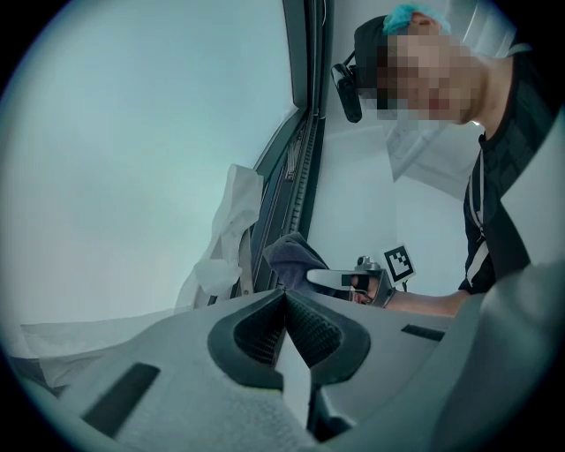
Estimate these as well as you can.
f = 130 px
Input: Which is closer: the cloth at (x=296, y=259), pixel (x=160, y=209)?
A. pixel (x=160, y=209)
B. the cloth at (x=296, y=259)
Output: A.
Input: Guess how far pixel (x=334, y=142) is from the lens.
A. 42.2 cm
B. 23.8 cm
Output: A.
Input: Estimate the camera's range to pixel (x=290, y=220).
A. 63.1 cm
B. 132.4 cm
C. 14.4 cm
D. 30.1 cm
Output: D.
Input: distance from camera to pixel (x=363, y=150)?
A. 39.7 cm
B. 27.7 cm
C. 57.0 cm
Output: A.
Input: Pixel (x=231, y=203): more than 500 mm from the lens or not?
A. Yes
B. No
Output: B.
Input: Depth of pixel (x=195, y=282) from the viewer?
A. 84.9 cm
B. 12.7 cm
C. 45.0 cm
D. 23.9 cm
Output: D.
